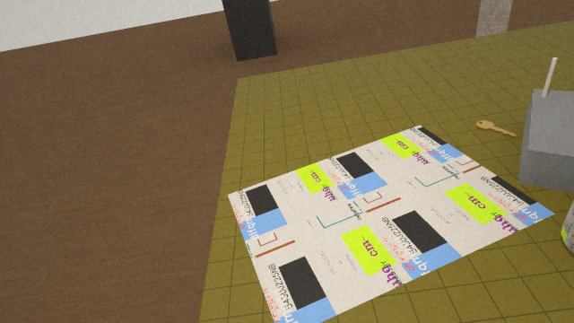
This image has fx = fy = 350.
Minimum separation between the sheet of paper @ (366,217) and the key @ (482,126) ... 55 millimetres
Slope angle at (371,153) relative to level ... 0 deg
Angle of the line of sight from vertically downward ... 54 deg
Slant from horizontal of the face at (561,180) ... 90 deg
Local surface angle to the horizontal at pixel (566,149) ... 0 deg
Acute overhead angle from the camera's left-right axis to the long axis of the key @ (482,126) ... 56 deg
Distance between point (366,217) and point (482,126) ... 234 millimetres
